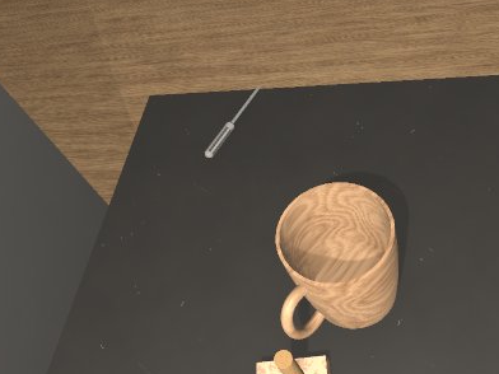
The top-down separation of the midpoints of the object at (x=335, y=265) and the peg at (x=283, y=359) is 101mm.
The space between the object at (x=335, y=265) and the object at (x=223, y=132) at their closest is 199mm.
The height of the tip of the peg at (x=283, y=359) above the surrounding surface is 45mm.
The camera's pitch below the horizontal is 52 degrees.
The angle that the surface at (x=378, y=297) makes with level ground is 86 degrees.
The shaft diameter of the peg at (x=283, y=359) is 16mm.
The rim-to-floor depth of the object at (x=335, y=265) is 105mm.
